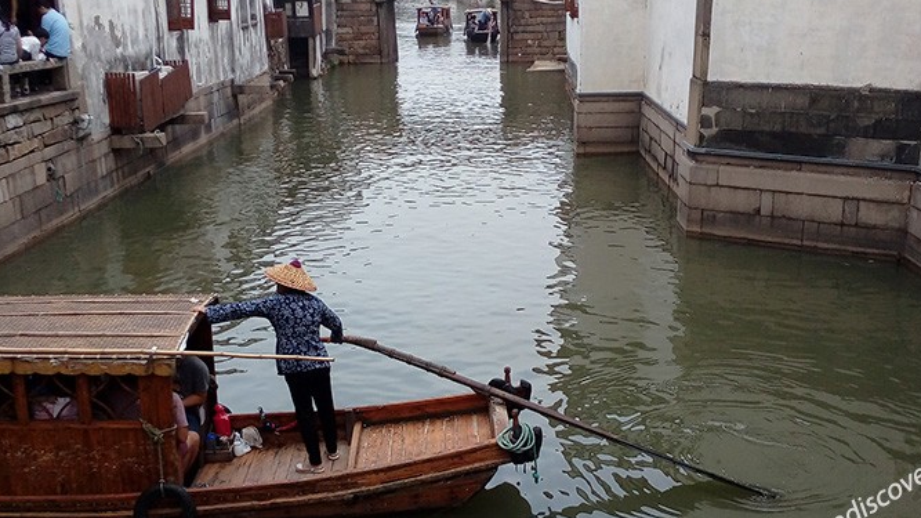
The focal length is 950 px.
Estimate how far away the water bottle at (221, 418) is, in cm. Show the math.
Edges: (221, 404), (223, 436)
Real size ≈ 26.8 cm
Apparent size = √((223 - 221)² + (436 - 404)²) = 32 px
Depth = focal length · real size / apparent size = 950 · 26.8 / 32 = 795.6 cm
